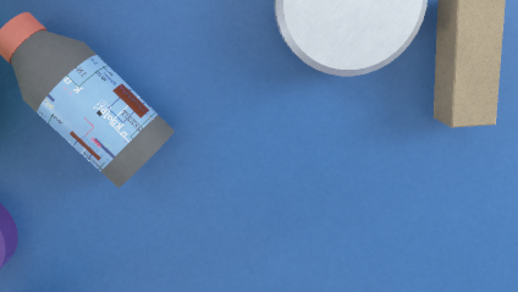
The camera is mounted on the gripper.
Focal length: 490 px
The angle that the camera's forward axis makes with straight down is 14 deg.
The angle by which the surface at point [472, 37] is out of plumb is 90 deg.
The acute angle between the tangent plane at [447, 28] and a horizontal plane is 90 deg.
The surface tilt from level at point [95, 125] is 6 deg.
